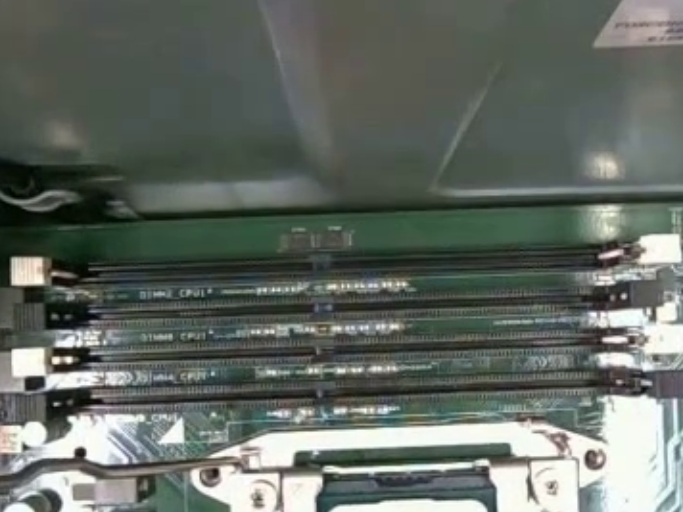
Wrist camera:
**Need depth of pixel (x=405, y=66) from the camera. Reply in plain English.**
That's 9.7 centimetres.

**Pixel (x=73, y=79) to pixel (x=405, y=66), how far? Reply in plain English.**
Around 4.4 centimetres.

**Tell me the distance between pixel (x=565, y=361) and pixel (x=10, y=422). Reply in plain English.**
About 13.7 centimetres.

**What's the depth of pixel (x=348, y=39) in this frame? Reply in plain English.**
About 8.9 centimetres from the camera.

